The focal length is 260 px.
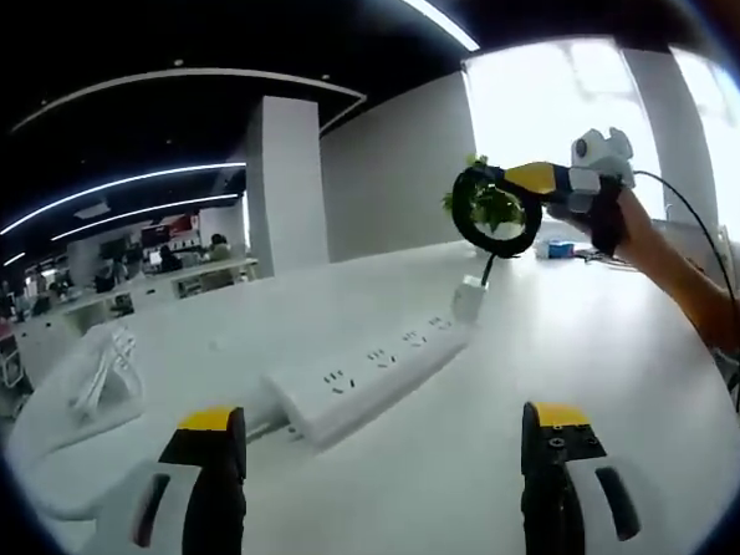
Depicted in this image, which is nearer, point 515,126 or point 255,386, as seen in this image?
point 255,386

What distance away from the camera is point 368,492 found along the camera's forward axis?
11.4cm

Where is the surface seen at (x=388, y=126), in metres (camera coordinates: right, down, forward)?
(0.204, -1.760, 2.696)

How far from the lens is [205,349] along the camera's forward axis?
0.32 metres

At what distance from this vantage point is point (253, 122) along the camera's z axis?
2.58 metres

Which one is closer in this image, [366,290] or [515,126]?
[366,290]

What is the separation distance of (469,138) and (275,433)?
8.627ft

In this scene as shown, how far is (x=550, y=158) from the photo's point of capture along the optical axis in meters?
1.64

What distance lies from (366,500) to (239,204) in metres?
5.29

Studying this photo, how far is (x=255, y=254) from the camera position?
9.495 feet

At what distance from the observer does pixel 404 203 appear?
2.75 meters

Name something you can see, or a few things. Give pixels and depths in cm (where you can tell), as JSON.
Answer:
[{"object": "white tabletop", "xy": [615, 385]}, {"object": "white charger", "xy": [468, 300]}, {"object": "desk", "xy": [465, 472], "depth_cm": 11.9}, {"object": "long white power strip", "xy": [368, 372], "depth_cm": 20.3}]

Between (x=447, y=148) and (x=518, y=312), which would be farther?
(x=447, y=148)

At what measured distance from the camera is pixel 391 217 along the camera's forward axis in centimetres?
291.0

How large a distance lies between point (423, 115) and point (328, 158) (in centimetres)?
155.6

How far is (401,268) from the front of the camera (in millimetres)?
792

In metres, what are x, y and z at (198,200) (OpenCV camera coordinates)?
(-3.312, -1.491, 4.130)

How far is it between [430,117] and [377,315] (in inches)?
104.78
